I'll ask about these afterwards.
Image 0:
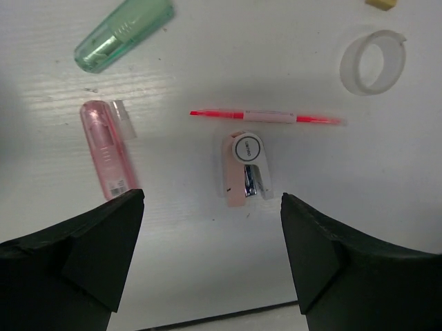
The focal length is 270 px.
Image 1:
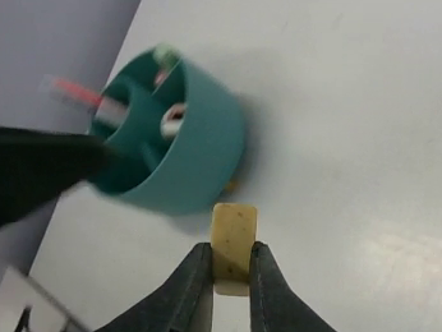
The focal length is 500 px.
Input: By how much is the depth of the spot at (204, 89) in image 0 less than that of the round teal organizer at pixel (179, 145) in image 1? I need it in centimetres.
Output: 18.5
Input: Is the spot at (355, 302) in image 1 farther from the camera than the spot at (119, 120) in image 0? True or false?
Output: true
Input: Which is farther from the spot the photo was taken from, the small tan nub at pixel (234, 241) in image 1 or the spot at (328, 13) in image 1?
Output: spot at (328, 13) in image 1
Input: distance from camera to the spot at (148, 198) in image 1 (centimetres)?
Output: 44.1
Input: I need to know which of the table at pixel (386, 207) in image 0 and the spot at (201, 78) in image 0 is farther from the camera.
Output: table at pixel (386, 207) in image 0
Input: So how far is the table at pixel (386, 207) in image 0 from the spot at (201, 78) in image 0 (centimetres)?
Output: 23.2
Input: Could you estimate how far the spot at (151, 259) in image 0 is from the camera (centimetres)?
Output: 26.0
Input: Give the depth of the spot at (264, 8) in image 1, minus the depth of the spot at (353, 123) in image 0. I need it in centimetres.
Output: 28.7
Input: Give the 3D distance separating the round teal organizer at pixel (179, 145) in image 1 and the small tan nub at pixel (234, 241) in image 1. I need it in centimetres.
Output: 27.8
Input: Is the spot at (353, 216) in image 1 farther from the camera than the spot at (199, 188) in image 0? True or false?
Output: true
